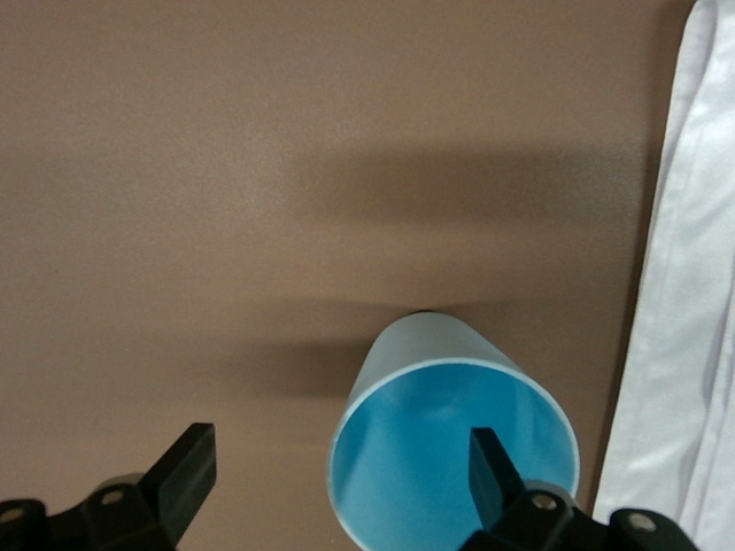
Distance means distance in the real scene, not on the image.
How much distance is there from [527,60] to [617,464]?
196 mm

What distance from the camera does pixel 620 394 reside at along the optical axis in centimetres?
21.2

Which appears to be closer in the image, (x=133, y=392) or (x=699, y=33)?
(x=699, y=33)

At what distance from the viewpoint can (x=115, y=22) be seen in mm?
187

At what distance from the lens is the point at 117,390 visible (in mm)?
223

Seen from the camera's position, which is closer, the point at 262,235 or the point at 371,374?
the point at 371,374

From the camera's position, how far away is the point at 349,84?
7.45 inches

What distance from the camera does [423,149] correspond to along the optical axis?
0.19m

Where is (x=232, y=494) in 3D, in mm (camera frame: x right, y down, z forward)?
(-73, 113, 233)

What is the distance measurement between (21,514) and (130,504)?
0.02m

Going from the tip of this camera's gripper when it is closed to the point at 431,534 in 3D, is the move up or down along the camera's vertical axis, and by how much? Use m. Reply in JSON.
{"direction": "down", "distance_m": 0.026}

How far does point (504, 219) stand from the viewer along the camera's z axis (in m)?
0.20

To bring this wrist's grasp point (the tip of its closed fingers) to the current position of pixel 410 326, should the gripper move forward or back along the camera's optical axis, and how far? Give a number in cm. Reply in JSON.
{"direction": "forward", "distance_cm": 2.1}

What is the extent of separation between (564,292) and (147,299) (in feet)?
0.65

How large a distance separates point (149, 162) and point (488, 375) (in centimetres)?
18.2

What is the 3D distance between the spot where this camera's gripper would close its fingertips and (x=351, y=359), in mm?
56

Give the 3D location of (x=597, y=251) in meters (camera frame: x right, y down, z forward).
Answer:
(0.103, -0.013, 0.201)

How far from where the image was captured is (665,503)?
22.4 cm

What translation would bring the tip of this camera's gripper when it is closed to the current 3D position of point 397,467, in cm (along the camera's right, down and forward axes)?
(2.1, 1.5, 1.8)

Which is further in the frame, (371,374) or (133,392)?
(133,392)

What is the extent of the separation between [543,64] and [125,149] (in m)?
0.18

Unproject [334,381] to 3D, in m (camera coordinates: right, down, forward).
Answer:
(-0.018, 0.050, 0.218)

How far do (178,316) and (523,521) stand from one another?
175 millimetres

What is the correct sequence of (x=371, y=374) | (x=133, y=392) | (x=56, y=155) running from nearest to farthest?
(x=371, y=374), (x=56, y=155), (x=133, y=392)

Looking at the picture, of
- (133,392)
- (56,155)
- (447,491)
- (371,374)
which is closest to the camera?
(371,374)

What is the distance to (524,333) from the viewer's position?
210mm

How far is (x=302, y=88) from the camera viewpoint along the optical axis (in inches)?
7.49
